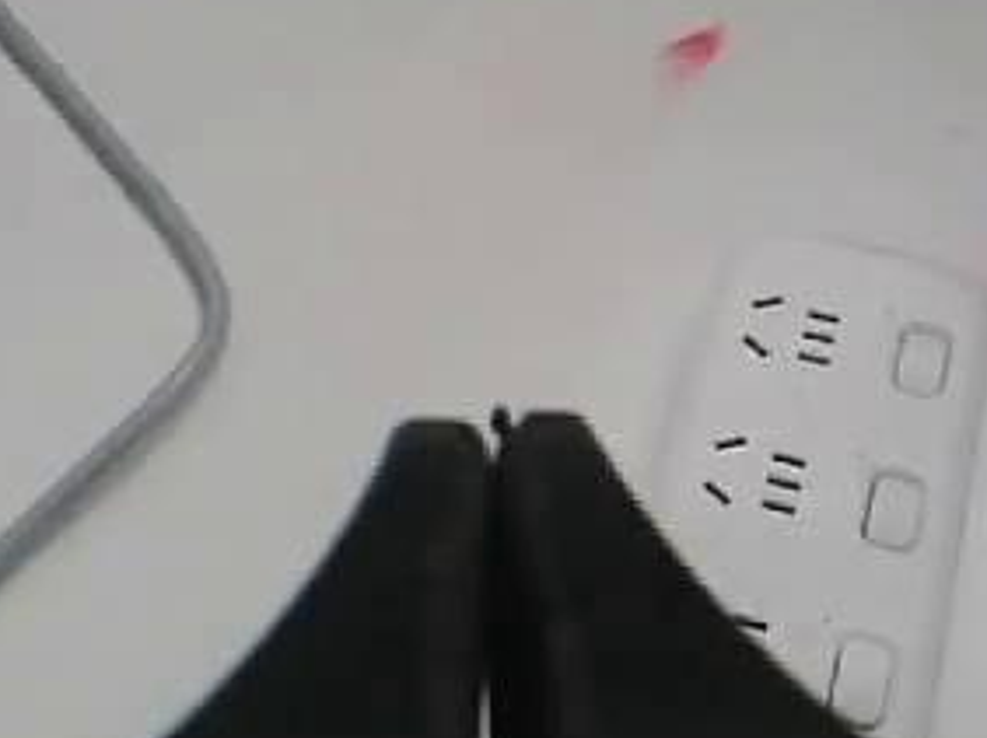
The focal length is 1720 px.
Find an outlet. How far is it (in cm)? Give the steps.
Position in the image: (813, 466)
Opposite edges: (661, 464), (961, 516)
Apparent size = √((961 − 661)² + (516 − 464)²) = 304 px
Real size ≈ 7.0 cm
Depth = focal length × real size / apparent size = 1720 × 7.0 / 304 = 39.6 cm
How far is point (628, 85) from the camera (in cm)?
53.3
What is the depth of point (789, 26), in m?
0.543
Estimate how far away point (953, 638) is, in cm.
41.2
